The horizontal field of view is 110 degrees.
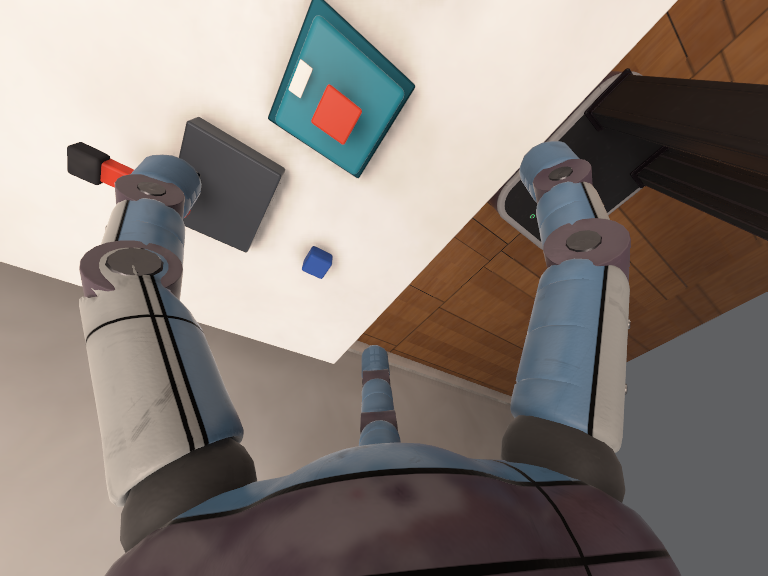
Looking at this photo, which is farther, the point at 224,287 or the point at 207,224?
the point at 224,287

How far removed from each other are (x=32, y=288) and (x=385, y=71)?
5.304 feet

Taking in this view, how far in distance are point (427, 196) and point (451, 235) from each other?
0.356ft

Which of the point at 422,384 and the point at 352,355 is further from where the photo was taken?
the point at 422,384

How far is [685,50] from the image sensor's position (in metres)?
1.006

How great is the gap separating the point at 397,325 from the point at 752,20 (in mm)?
1948

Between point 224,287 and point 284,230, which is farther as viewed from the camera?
point 224,287

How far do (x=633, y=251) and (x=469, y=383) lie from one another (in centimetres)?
153.0

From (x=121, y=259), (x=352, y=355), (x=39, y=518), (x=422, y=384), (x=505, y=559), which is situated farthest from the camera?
(x=422, y=384)

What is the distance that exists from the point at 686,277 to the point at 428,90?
2394 millimetres

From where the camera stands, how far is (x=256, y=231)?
0.507 meters

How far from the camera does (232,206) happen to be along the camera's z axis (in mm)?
471

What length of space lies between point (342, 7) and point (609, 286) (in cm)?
48.0

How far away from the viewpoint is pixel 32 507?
768 mm

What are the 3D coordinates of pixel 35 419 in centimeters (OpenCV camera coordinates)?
(-112.5, 42.5, 87.5)

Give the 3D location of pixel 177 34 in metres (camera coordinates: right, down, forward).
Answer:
(-0.272, -0.334, 0.357)

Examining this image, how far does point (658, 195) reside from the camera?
138.8 centimetres

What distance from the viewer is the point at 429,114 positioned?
0.439 metres

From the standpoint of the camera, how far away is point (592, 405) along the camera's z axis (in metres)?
0.047

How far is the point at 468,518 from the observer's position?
2.6 cm

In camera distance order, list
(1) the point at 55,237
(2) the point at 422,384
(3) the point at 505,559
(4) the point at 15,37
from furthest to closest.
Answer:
(2) the point at 422,384
(1) the point at 55,237
(4) the point at 15,37
(3) the point at 505,559

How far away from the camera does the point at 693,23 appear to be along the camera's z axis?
95.8 centimetres

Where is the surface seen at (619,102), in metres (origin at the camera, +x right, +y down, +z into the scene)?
(0.699, -0.551, 0.805)
